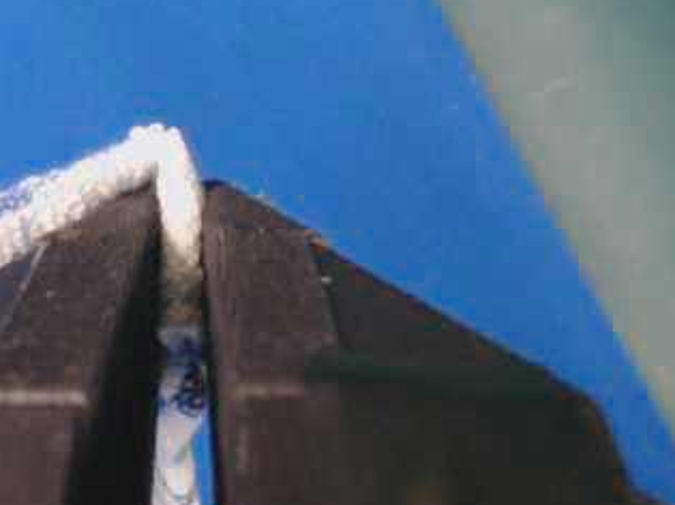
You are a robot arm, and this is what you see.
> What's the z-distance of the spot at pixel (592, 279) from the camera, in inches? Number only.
14.0
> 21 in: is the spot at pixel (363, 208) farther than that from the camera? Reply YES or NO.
NO
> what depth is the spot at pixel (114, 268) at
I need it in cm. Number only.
12.1
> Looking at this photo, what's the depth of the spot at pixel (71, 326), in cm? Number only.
10.2
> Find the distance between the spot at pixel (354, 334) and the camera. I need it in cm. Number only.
10.3
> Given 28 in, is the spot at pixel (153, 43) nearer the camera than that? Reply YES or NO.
YES
